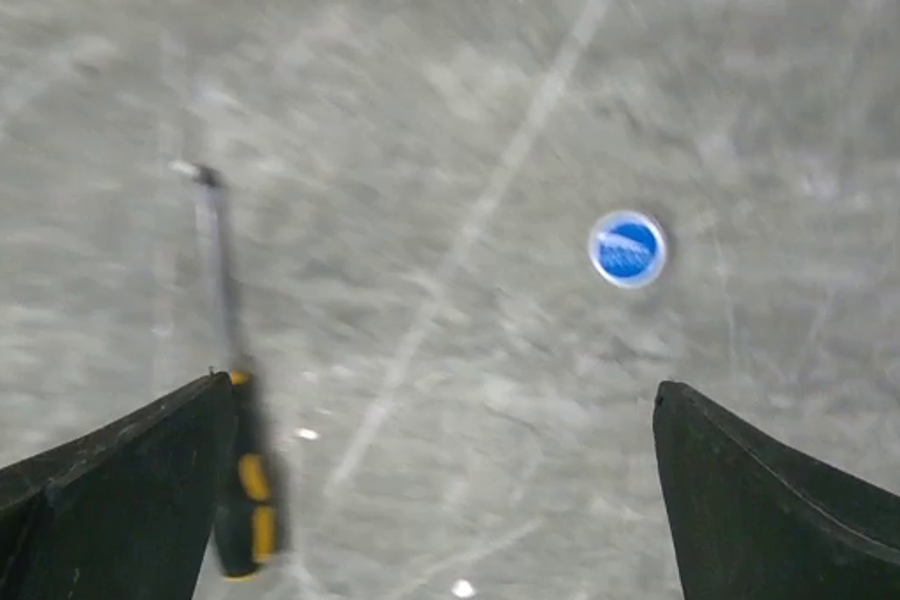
What's the along-axis gap between the gripper tips and the blue bottle cap at (628, 246) in meters? Number only.
0.132
Estimate the left/right move needed to align the gripper with the blue bottle cap at (628, 246). In meters, please.
right by 0.069
